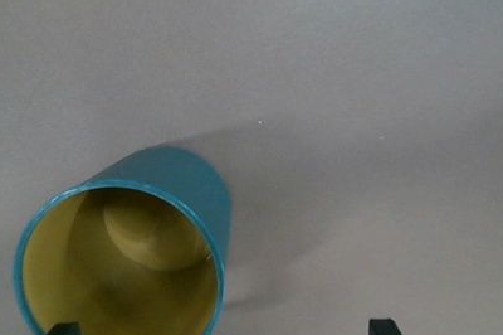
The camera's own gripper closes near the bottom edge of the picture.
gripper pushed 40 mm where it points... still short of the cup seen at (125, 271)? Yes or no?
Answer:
Yes.
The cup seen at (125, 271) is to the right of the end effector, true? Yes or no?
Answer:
No.
